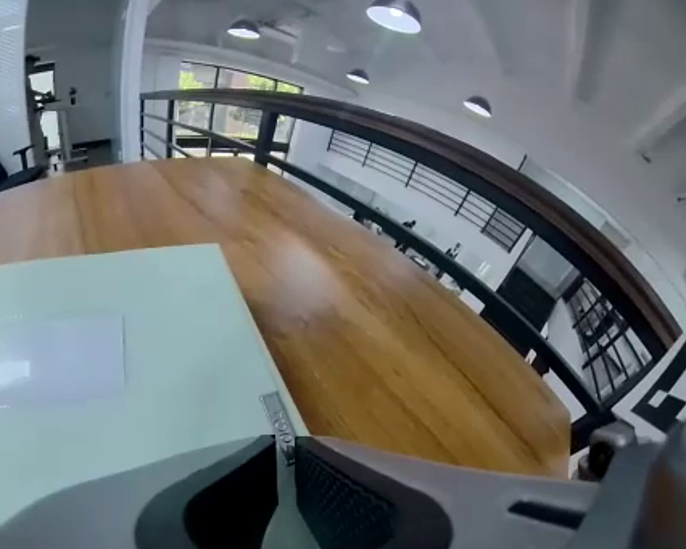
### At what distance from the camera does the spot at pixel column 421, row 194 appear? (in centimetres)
612.8 cm.

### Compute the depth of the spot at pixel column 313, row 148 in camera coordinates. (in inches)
282.1 in.

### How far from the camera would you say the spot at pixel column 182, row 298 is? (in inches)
5.5 in.

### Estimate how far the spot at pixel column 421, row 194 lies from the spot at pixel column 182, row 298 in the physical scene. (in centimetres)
664.7 cm.

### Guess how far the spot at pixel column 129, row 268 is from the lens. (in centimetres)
13.6 cm.

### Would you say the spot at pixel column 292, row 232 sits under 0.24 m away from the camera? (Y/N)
N.

